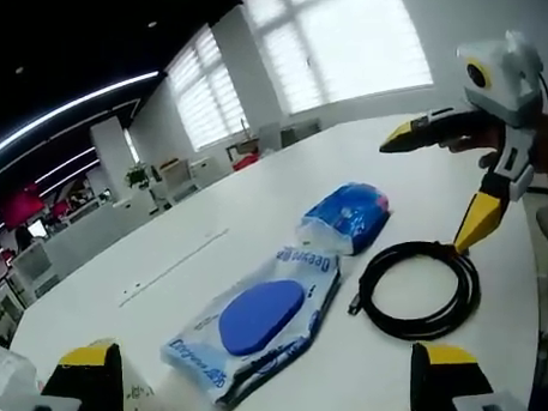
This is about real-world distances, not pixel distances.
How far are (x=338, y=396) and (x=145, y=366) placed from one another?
230 mm

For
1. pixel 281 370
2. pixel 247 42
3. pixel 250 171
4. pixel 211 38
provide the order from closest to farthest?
pixel 281 370 < pixel 250 171 < pixel 247 42 < pixel 211 38

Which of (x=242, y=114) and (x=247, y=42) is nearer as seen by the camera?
(x=247, y=42)

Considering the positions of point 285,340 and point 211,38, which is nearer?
point 285,340

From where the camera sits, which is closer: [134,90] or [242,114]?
[242,114]

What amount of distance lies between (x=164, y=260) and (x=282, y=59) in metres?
2.698

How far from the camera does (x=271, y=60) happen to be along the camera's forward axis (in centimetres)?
263.0

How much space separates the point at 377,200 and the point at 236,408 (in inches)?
13.24

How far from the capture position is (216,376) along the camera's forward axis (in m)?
0.183

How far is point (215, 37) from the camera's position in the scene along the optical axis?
2.926 meters

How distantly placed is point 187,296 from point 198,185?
3.131m

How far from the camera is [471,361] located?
0.059 m

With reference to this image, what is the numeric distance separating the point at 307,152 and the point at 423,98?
143.7cm

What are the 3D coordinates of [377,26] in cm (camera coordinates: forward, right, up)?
(168.3, 88.7, 158.4)

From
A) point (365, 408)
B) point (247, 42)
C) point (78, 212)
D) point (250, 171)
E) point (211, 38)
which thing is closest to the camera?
point (365, 408)

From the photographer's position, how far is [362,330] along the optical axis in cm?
20.6

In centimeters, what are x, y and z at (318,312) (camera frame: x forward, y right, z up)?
(23.5, 4.4, -10.5)

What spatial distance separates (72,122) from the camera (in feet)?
12.636

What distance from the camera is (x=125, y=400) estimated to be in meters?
0.136

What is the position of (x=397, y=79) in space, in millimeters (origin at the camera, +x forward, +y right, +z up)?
(1834, 1062, 1119)

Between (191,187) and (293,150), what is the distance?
91.24 inches

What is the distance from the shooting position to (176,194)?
311.5cm

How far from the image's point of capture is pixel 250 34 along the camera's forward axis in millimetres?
2548
